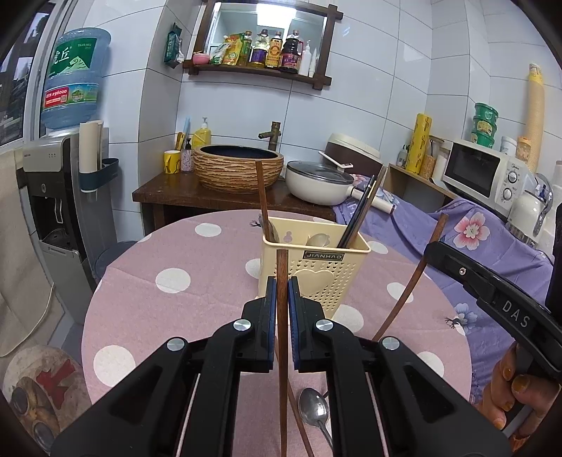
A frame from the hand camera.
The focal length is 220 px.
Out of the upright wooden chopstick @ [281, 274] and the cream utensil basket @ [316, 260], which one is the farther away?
The cream utensil basket.
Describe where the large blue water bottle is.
The large blue water bottle is on top of the black and grey water dispenser.
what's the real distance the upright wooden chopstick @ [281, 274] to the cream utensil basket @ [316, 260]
About 14.9 cm apart.
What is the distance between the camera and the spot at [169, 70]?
Looks like 68.7 cm.
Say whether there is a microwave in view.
Yes, there is
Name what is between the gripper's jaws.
A brown wooden stick
